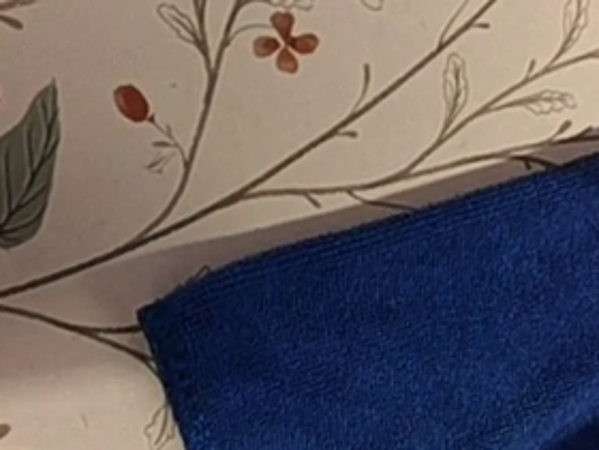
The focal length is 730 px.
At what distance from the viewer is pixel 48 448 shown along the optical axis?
145mm

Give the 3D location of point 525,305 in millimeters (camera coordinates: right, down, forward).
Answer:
(51, 19, 159)

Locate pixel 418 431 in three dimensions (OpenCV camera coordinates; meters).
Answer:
(0.026, 0.047, 0.159)

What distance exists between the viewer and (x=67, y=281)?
141mm

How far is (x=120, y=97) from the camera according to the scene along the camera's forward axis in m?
0.138

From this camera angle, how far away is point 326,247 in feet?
0.490

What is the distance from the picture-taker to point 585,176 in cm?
15.8

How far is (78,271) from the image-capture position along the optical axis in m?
0.141

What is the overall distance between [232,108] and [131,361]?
0.182ft

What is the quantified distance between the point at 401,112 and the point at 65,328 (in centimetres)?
8.2

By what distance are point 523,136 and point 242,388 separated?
0.082 metres

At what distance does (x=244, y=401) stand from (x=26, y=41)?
8.5 cm

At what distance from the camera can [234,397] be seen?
5.91 inches

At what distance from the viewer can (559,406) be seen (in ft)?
0.535

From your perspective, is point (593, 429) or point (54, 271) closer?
point (54, 271)

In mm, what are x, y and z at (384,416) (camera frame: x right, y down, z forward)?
(18, 42, 157)

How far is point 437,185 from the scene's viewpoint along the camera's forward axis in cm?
15.4

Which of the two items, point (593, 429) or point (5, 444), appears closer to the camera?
point (5, 444)

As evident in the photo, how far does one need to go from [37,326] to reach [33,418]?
0.020 m

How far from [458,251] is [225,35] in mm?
67
